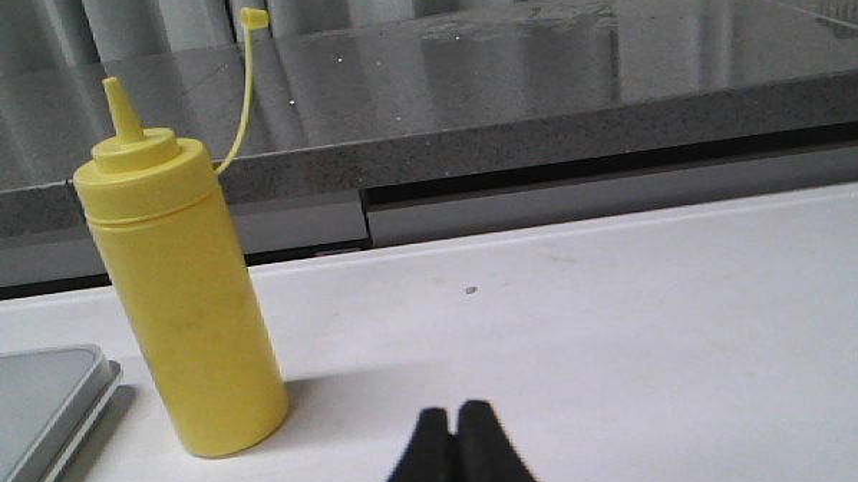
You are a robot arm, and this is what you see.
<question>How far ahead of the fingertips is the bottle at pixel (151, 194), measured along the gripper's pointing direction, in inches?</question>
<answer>7.9</answer>
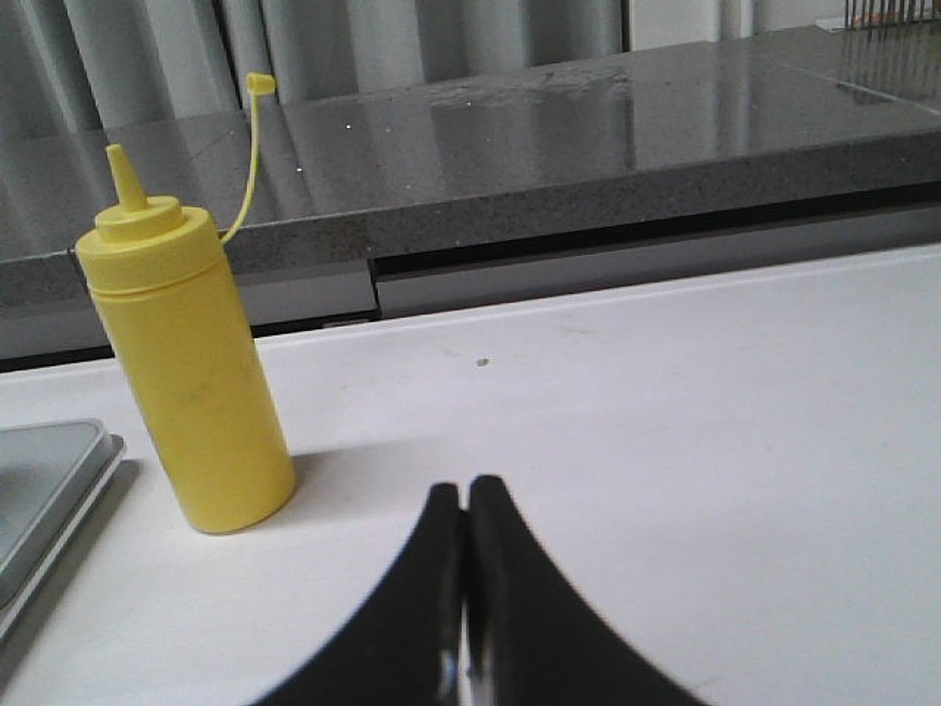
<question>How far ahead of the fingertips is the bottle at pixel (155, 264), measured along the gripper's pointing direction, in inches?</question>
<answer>8.1</answer>
